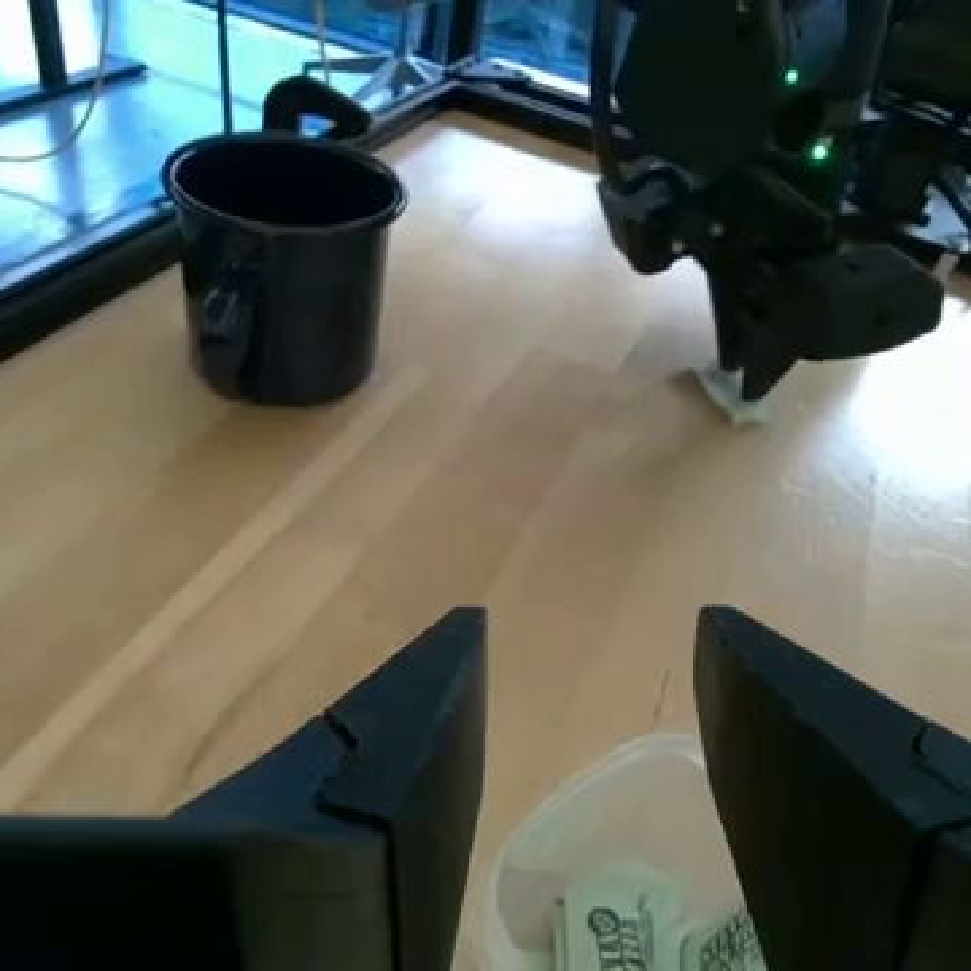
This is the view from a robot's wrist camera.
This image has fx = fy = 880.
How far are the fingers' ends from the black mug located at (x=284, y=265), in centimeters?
27.4

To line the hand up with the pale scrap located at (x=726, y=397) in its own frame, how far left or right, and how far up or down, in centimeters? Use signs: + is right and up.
[12.0, -5.8]

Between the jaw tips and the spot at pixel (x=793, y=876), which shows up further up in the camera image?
the jaw tips

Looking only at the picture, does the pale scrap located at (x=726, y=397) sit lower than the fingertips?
no

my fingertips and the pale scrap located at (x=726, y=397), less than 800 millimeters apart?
yes

